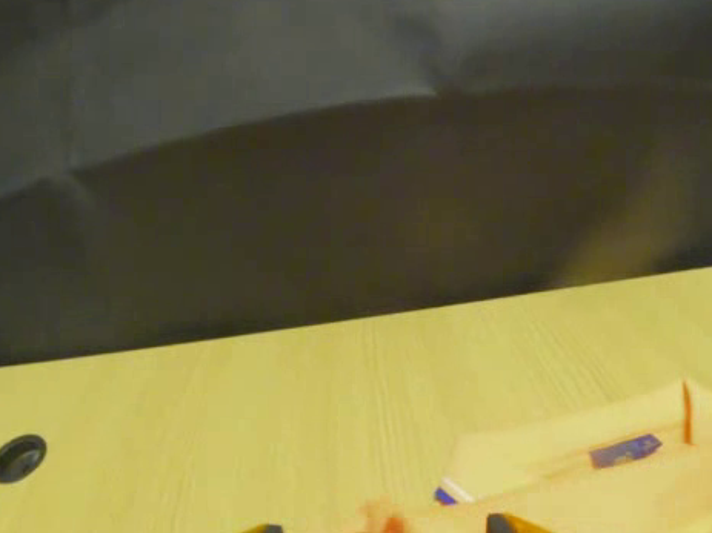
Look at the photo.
[request] Please compute the straight-line distance between the table located at (196, 433) and the surface at (628, 283). Tell me briefly.
[reply] Best guess: 37.8 centimeters.
[request] Please compute the straight-line distance between the surface at (222, 11) and the surface at (43, 275). Tell me briefly.
[reply] Best guess: 31.9 centimeters.
[request] Please compute the straight-line distance between the surface at (191, 526) and the surface at (163, 312). Tell me briefly.
[reply] Best guess: 25.2 centimeters.
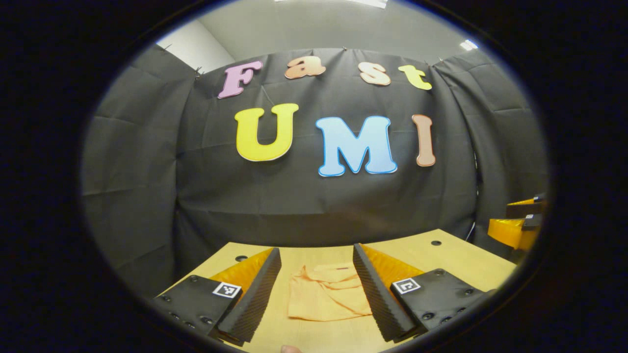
[request] Please compute the straight-line distance between the surface at (389, 266) and the shirt located at (326, 296). Tell me briefly.
[reply] Best guess: 39.0 centimeters.
[request] Please compute the straight-line distance between the surface at (237, 107) and the surface at (187, 120). Tell me briefly.
[reply] Best guess: 44.7 centimeters.
[request] Please compute the straight-line distance between the surface at (246, 228) and the surface at (396, 141). Tell me briefly.
[reply] Best guess: 93.9 centimeters.
